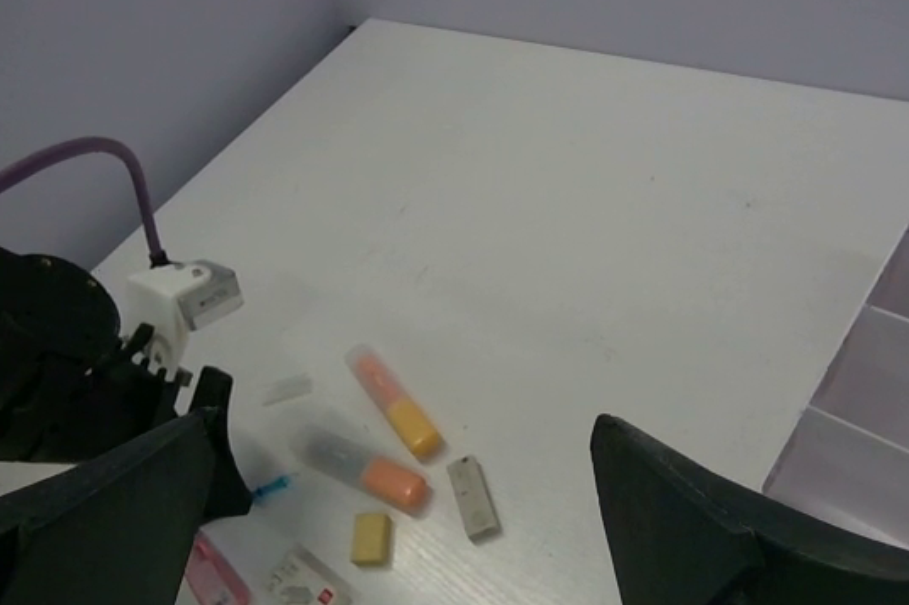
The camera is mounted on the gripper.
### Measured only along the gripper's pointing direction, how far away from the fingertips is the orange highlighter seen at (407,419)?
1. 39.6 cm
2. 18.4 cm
2.

